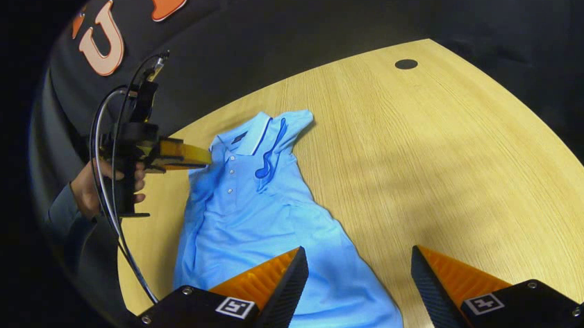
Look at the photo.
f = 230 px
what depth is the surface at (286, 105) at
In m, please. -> ~0.473 m.
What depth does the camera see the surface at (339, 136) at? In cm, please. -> ~34.2 cm.
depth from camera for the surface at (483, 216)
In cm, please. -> ~16.9 cm.
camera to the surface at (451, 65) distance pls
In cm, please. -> ~33.6 cm.
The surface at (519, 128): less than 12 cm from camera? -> No.
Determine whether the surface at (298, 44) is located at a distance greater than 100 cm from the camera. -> No.
